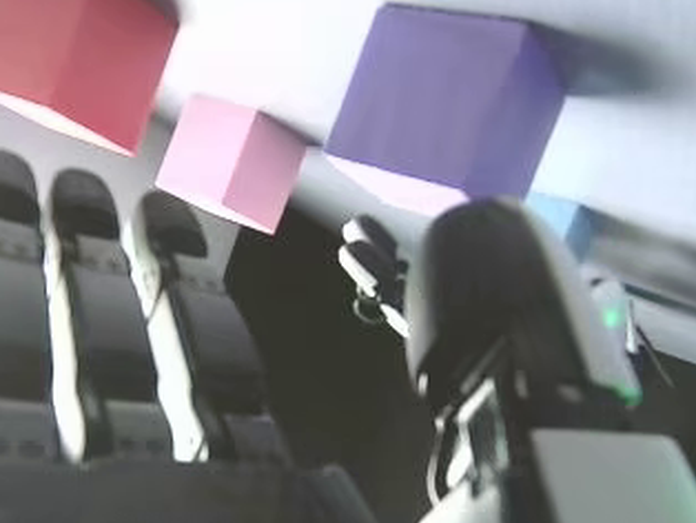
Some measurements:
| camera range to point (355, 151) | 21 cm. |
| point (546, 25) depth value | 21 cm. |
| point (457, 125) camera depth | 21 cm. |
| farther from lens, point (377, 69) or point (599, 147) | Point (599, 147). |
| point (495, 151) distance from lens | 21 cm. |
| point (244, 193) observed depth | 45 cm. |
